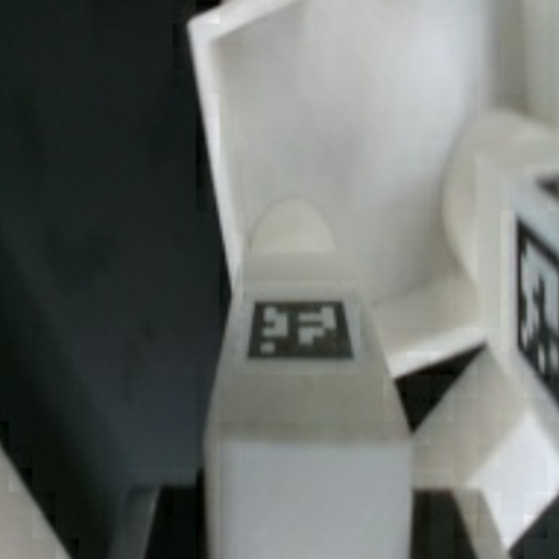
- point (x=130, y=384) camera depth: 6.8 in
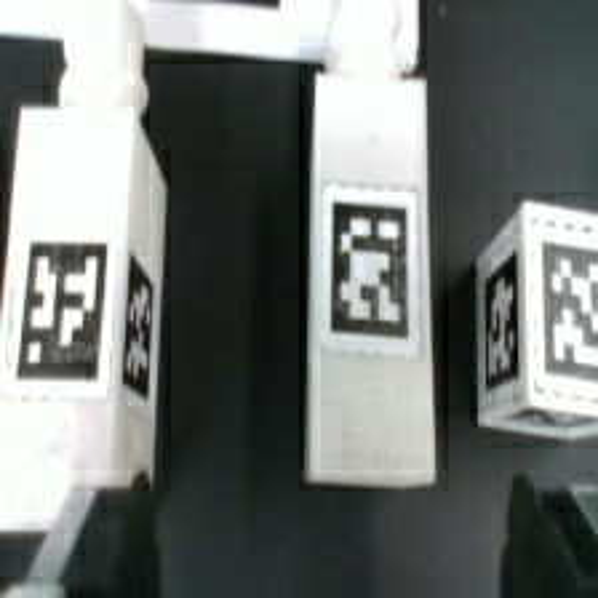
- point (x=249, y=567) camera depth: 5.0 in
